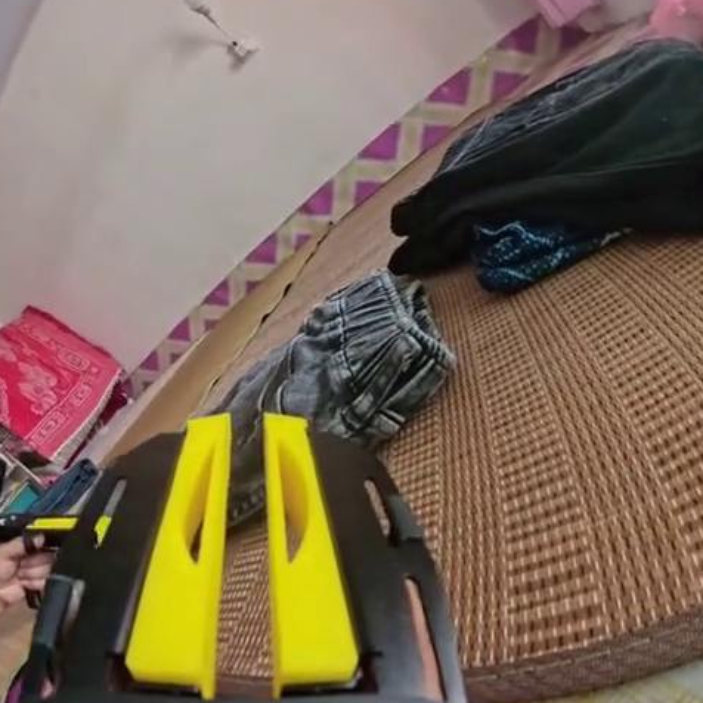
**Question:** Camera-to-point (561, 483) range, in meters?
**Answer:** 0.25m.

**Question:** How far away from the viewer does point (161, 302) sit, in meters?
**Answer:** 2.93m.

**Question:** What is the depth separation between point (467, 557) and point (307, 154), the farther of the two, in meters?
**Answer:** 2.03m.

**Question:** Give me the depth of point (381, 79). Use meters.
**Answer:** 2.02m.

